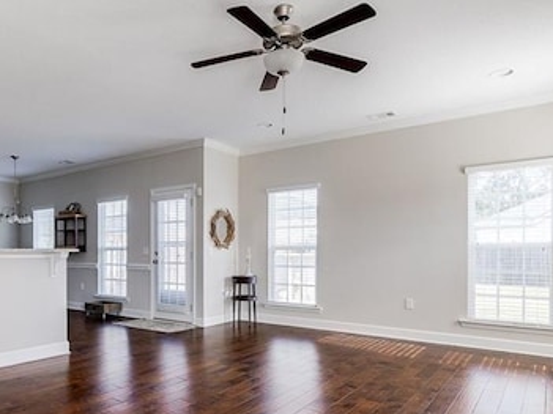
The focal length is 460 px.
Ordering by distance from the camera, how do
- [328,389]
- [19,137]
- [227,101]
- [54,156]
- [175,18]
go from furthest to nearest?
1. [54,156]
2. [19,137]
3. [227,101]
4. [328,389]
5. [175,18]

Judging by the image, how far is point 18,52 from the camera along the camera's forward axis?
10.9 feet

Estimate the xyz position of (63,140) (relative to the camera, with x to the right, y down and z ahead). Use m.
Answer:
(-3.01, -0.95, 6.10)

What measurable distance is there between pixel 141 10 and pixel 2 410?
112 inches

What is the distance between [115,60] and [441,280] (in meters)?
4.31

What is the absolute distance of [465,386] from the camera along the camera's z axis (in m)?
3.96

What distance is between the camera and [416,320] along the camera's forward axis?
582cm

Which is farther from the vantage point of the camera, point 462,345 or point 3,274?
point 462,345

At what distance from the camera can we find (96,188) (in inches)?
303

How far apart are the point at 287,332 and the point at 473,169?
2.89m

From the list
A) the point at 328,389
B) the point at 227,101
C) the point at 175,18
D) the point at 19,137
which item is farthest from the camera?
the point at 19,137

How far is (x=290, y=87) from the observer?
4.55m

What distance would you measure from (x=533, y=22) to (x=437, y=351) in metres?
3.25

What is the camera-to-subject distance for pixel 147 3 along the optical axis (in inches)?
111

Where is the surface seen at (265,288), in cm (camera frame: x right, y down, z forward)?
(-20, 122, 683)

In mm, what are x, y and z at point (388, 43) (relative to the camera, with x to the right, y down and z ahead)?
(793, -1218, 3711)

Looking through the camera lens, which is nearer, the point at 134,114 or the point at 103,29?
the point at 103,29

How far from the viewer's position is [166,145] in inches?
261

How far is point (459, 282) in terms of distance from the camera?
5.62 meters

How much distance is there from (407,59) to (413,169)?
2137 mm

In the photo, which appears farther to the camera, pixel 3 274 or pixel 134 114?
pixel 134 114

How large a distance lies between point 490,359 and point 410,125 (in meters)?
2.74

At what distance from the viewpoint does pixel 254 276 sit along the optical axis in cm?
678
